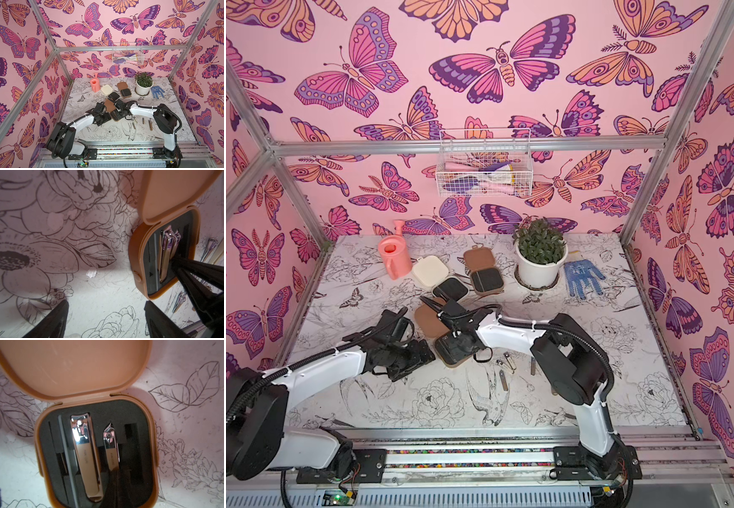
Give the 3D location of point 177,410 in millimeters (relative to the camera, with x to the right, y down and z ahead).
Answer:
(64, -12, 90)

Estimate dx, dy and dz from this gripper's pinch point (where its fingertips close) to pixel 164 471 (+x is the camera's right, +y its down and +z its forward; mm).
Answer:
(51, -2, 3)

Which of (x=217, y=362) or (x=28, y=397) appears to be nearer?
(x=217, y=362)

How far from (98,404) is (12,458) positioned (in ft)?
0.406

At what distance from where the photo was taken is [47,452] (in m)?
0.090

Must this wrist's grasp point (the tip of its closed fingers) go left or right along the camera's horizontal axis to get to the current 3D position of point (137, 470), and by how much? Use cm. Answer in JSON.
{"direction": "right", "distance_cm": 2.0}

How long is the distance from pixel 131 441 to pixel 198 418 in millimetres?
69

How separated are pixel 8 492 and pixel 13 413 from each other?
92mm

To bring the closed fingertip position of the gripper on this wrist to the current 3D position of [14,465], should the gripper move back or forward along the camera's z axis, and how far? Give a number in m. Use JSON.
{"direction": "forward", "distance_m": 0.022}

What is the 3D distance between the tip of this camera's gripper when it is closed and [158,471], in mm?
45

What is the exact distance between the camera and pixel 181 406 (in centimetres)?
8.9

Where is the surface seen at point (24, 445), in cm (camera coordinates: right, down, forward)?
(-10.0, 2.3, 11.4)

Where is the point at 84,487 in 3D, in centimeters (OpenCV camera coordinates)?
(-2.6, 5.7, 9.3)

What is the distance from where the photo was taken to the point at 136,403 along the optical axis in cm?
8.0

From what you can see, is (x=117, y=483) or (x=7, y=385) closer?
(x=117, y=483)

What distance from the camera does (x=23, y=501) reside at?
123 millimetres

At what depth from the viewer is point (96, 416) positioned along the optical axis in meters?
0.083

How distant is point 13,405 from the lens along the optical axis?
10.9 cm

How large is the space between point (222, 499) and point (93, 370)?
17.5 centimetres

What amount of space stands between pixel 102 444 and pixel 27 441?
92mm

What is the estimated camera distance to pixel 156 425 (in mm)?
94

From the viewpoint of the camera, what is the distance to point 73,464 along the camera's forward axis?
3.63 inches

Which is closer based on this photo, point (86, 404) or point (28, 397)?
point (86, 404)

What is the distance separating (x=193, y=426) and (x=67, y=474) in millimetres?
132

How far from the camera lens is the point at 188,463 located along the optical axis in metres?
0.095
